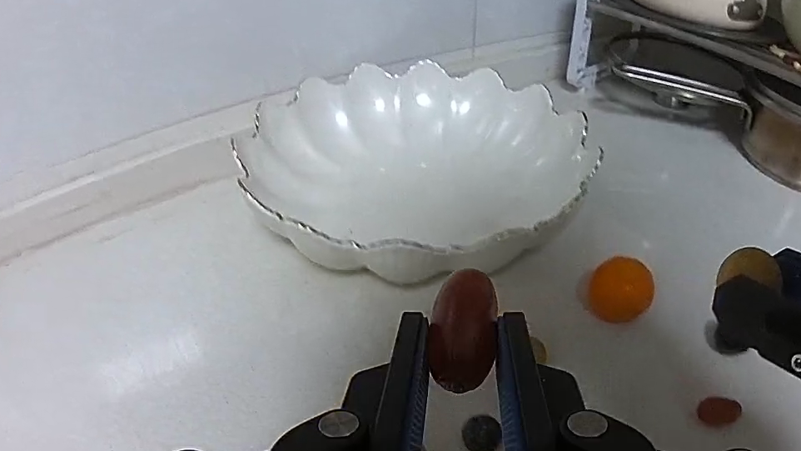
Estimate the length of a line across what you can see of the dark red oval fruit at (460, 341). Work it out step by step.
Real size: about 3.2 cm
Edges: (458, 393), (465, 269)
Apparent size = sqrt((465 - 458)^2 + (393 - 269)^2) = 124 px
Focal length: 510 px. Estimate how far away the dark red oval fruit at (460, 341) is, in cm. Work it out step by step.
Depth = focal length * real size / apparent size = 510 * 3.2 / 124 = 13.2 cm
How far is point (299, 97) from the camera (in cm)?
45.0
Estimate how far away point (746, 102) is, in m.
0.497
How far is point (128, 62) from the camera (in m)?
0.358
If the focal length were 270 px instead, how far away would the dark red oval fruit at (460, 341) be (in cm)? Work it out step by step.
Depth = focal length * real size / apparent size = 270 * 3.2 / 124 = 7.0 cm
